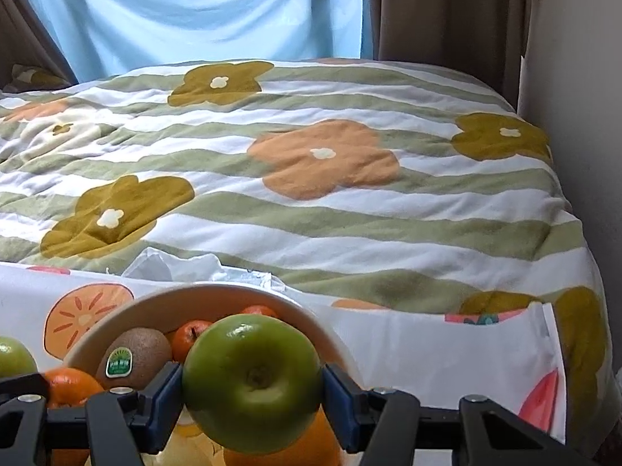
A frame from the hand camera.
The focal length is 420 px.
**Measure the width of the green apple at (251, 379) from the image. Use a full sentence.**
Measured across, the green apple at (251, 379) comes to 43 mm.

